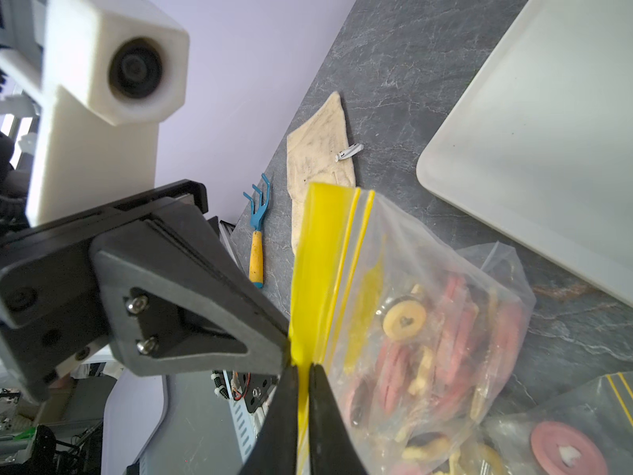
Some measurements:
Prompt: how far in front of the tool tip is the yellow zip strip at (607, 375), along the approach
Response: about 5.0 centimetres

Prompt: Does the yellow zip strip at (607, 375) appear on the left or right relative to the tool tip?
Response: right

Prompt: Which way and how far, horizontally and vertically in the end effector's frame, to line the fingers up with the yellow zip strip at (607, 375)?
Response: 19.2 centimetres to the right and 6.2 centimetres down

